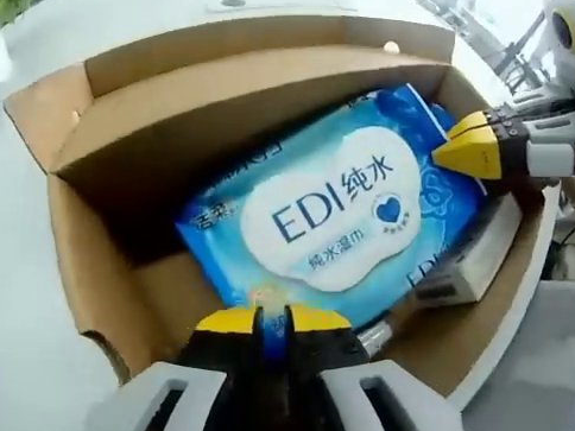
By how much does the camera's distance to the point at (316, 23) exceed its distance to the point at (349, 70)? Measure in centimetres. Answer: 10.9 cm
How far does the point at (414, 206) lie from the point of view of this shot? Measure in centimetres. Answer: 13.5 cm
Now find how far the point at (345, 208) is from the point at (349, 70). Measure in centimetres. Answer: 7.6 cm
